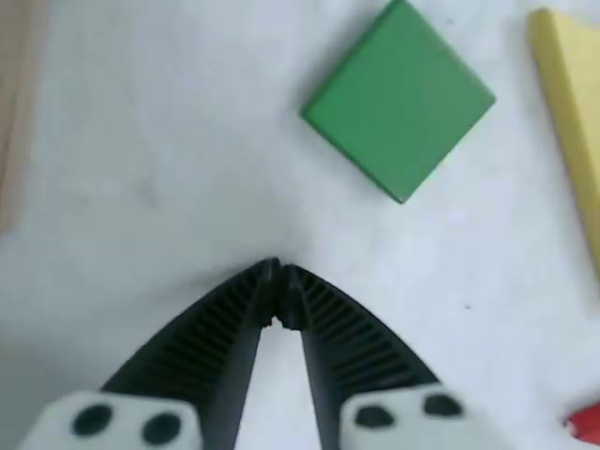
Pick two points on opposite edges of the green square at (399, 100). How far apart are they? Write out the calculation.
Real size: about 3.9 cm
Edges: (348, 157), (448, 46)
Size in the image = sqrt((448 - 348)^2 + (157 - 46)^2) = 149 px
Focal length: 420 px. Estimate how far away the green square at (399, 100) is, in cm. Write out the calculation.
Depth = focal length * real size / size in the image = 420 * 3.9 / 149 = 11.0 cm
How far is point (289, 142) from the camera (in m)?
0.118
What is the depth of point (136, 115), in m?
0.111
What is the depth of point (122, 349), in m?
0.124
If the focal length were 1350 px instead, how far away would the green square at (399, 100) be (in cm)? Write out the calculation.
Depth = focal length * real size / size in the image = 1350 * 3.9 / 149 = 35.3 cm
